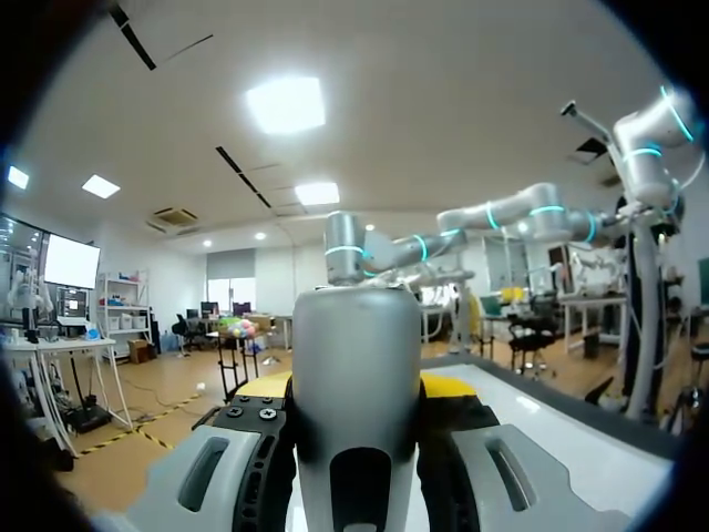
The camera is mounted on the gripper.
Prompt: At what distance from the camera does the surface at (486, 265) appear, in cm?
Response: ~478.4 cm.

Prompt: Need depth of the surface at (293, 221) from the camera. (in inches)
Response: ~162.3 in.

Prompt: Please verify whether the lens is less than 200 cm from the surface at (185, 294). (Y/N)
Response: N.

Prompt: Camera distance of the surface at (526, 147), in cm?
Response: ~206.1 cm.

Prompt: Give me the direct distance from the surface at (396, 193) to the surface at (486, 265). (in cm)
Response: ~283.4 cm.

